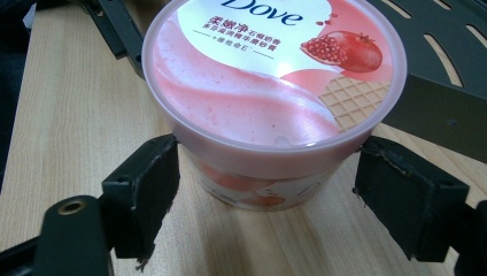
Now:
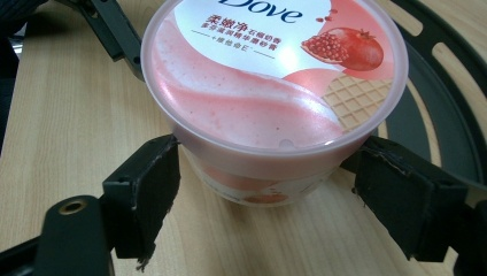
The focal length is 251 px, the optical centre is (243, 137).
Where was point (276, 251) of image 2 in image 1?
[347, 232]
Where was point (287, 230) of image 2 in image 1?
[358, 207]
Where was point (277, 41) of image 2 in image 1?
moved
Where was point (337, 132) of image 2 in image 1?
moved
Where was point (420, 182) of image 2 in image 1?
on the gripper
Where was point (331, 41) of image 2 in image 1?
moved
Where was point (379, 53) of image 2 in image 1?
moved
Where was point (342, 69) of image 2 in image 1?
moved
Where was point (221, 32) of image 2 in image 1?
moved
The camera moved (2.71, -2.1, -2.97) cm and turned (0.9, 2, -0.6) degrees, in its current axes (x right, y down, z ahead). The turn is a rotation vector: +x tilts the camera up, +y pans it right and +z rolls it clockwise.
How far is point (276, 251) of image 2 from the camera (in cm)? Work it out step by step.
Same point in image 1: (347, 232)
Lens distortion: small
Without the rotation = (347, 232) rotated by (-0.9, -2, 0.6) degrees = (336, 236)
Disparity in x = 336 - 276 = 60 px
Pixels from centre = 336 - 243 = 93 px
Depth = (focal length · move right - pixels from centre · move ahead) / disparity = (251 · 2.71 - 93 · (-2.97)) / 60 = (680.21 - (-276.21)) / 60 = 956.42 / 60 = 15.9 cm
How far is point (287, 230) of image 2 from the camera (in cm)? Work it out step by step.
Same point in image 1: (358, 207)
Lens distortion: small
Without the rotation = (358, 207) rotated by (-0.9, -2, 0.6) degrees = (347, 211)
Disparity in x = 347 - 287 = 60 px
Pixels from centre = 347 - 243 = 104 px
Depth = (focal length · move right - pixels from centre · move ahead) / disparity = (251 · 2.71 - 104 · (-2.97)) / 60 = (680.21 - (-308.88)) / 60 = 989.09 / 60 = 16.5 cm
